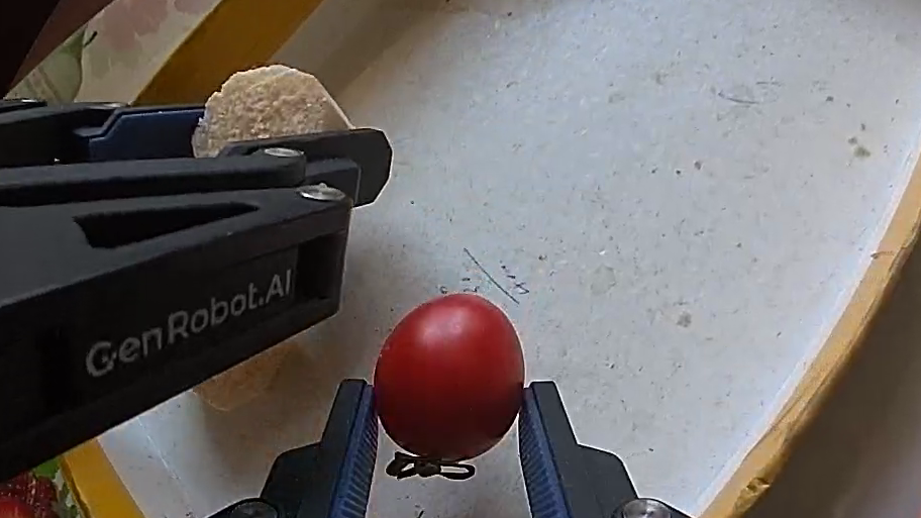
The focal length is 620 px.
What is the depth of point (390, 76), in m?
0.204
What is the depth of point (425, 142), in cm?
19.0
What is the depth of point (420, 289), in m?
0.171
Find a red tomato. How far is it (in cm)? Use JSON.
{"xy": [452, 361], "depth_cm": 11.1}
